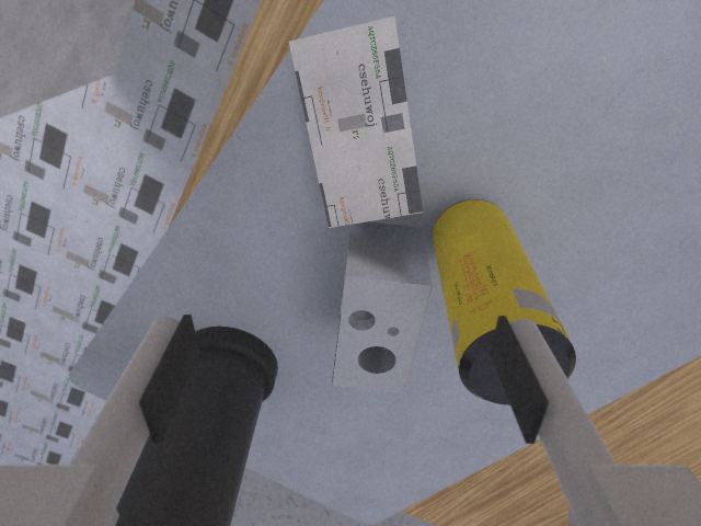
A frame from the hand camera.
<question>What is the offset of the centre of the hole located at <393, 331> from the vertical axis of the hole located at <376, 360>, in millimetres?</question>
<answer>28 mm</answer>
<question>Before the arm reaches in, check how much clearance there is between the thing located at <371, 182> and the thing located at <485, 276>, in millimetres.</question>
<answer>20 mm</answer>
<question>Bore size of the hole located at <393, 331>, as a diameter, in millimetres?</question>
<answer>8 mm</answer>
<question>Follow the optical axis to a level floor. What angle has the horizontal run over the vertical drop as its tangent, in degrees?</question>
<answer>34 degrees</answer>
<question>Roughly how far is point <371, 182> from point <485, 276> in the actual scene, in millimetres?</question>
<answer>94 mm</answer>
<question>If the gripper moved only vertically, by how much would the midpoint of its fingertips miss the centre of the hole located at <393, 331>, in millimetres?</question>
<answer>102 mm</answer>
